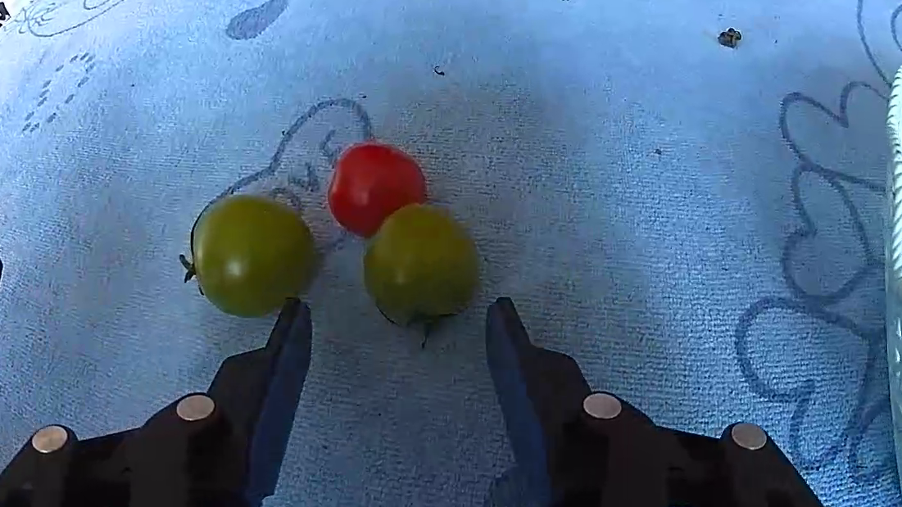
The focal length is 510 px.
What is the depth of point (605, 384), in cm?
11.3
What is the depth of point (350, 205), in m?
0.14
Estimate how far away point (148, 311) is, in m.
0.15
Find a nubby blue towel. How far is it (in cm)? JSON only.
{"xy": [605, 107], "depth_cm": 17.0}
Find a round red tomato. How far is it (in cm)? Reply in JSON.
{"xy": [375, 185], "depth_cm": 14.1}
